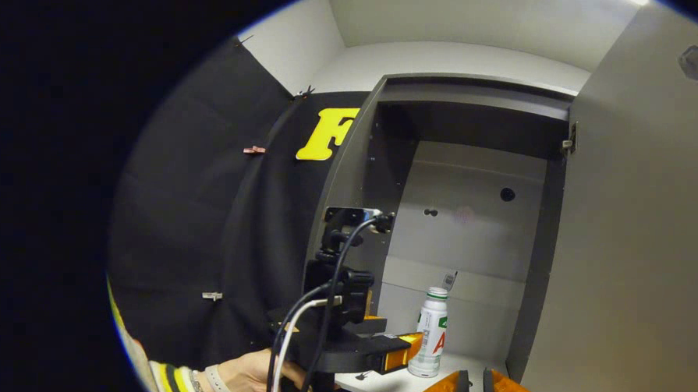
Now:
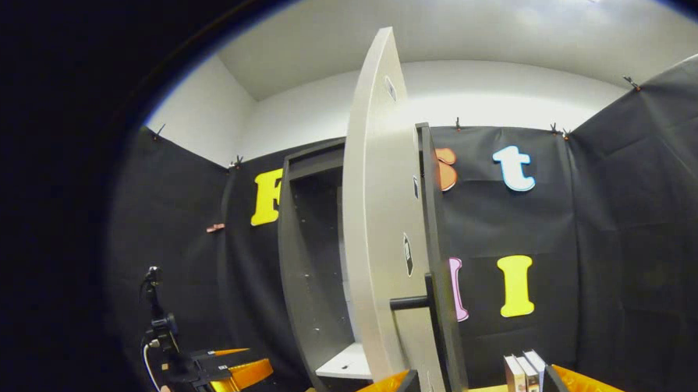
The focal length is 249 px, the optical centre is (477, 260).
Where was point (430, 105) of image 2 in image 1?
hidden
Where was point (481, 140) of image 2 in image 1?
hidden
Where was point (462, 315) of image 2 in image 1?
hidden
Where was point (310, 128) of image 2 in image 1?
hidden
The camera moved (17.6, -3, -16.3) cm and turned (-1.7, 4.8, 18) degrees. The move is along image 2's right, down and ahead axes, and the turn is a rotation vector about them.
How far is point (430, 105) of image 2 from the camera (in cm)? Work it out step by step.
Match in image 1: hidden, so can't triangulate
Depth by eye ≈ 111.2 cm
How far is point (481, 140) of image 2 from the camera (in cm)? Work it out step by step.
Match in image 1: hidden, so can't triangulate
Depth by eye ≈ 108.4 cm
